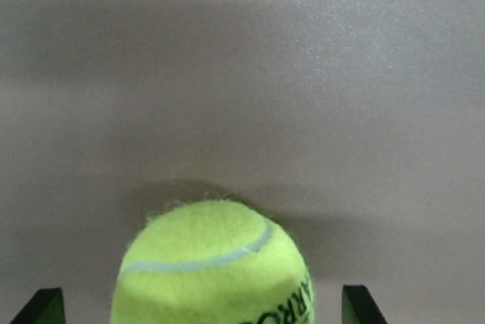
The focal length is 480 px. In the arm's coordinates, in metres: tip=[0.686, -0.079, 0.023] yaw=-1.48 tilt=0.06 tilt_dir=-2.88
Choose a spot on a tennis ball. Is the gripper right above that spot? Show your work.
Tennis ball: at (214, 298)
Spot straight below the gripper: (203, 296)
Offset right in the picture ≈ 0.004 m
Offset up in the picture ≈ 0.015 m
Picture right, in the arm's axes = (cos(yaw), sin(yaw)) = (cos(-1.48), sin(-1.48)) = (0.091, -0.996)
Picture up, in the arm's axes = (-sin(yaw), cos(yaw)) = (0.996, 0.091)
Move = offset right × picture right + offset up × picture up = 0.004 × (0.091, -0.996) + 0.015 × (0.996, 0.091) = (0.015, -0.003) m
Goal = tip + move = (0.686, -0.079) + (0.015, -0.003) = (0.701, -0.082) m
Length of the move = √(0.015² + (-0.003)²) = 0.015 m
Lined up (within 0.02 m)? 0.015 < 0.02, so yes
